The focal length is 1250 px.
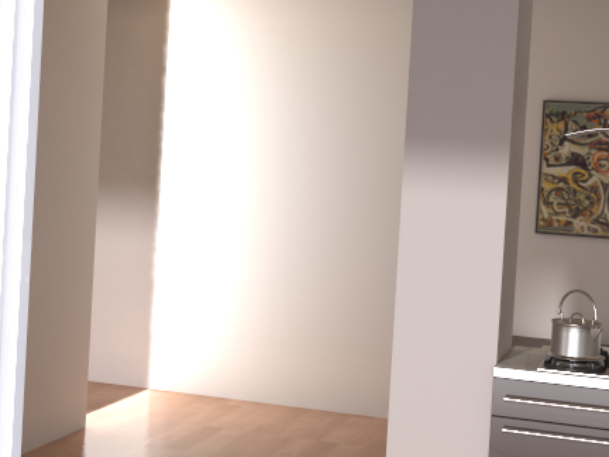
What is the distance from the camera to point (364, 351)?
7.92 meters

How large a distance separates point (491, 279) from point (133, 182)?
4104mm

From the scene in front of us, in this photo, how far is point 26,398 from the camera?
649 cm

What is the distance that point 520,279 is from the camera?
7605 mm

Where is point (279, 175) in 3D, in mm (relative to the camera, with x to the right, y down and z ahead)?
(-159, -341, 8030)

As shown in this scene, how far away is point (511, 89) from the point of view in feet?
15.3

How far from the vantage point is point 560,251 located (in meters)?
7.52

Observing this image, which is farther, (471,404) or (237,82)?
(237,82)

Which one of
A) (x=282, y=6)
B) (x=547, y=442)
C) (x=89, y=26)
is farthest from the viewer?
(x=282, y=6)

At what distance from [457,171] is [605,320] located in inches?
122

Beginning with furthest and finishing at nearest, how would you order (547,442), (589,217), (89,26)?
(589,217)
(89,26)
(547,442)

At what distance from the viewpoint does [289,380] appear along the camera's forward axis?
26.5 feet

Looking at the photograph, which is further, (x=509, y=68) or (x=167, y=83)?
(x=167, y=83)

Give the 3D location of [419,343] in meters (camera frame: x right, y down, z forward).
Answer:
(0.44, 0.44, 4.80)

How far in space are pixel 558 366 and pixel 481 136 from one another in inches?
35.6

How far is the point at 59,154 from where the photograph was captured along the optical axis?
662cm

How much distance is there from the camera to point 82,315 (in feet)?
23.0

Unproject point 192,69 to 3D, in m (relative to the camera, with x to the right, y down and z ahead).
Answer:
(-0.74, -1.04, 8.17)

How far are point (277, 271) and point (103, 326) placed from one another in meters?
1.30

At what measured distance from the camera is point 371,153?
784 centimetres

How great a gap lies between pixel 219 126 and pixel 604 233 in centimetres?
253

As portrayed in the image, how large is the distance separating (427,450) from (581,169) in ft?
10.3

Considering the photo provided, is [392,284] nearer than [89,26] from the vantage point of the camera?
No
